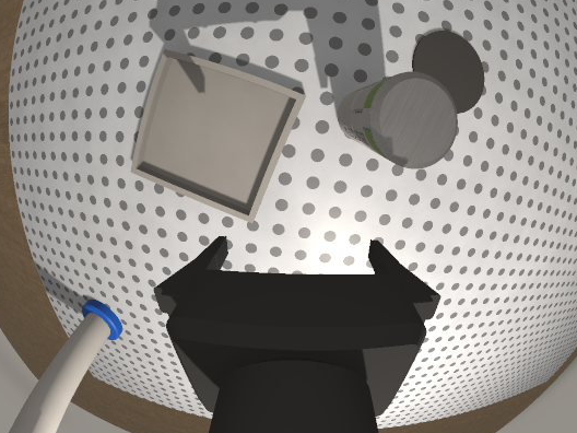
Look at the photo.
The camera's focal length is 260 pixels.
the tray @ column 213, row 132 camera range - 0.248 meters.
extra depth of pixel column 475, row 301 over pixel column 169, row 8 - 0.129 meters.
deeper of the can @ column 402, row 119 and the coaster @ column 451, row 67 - The coaster.
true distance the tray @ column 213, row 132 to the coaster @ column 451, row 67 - 0.263 meters.
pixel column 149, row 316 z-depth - 0.365 meters.
